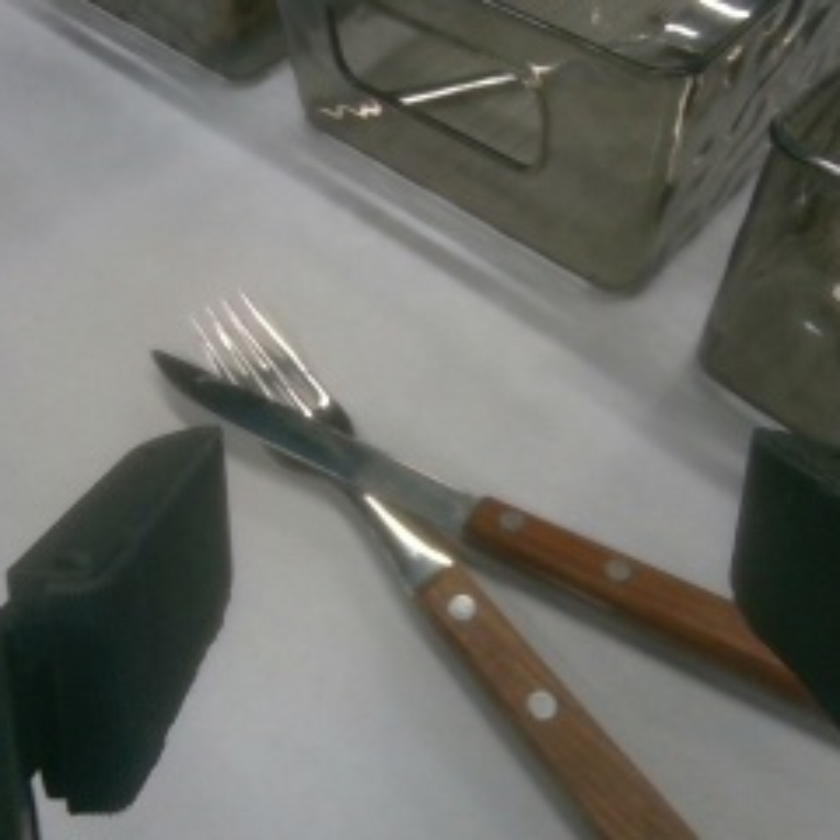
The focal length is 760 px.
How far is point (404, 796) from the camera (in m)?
0.165
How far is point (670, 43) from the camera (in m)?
0.293
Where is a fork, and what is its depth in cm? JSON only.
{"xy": [257, 358], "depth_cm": 23.2}
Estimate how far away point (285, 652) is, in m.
0.184
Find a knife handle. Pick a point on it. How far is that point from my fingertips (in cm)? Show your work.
Where the fingertips would meet: at (472, 464), depth ≈ 11.2 cm
Knife handle: at (687, 614), depth ≈ 16.8 cm
Ahead = object depth − fingertip depth = 16.8 − 11.2 = 5.6 cm
Right of the fingertips ≈ 5.2 cm
Down from the fingertips ≈ 3.7 cm
Straight-line distance = √(ahead² + right² + down²) = √(5.6² + 5.2² + 3.7²) = 8.5 cm
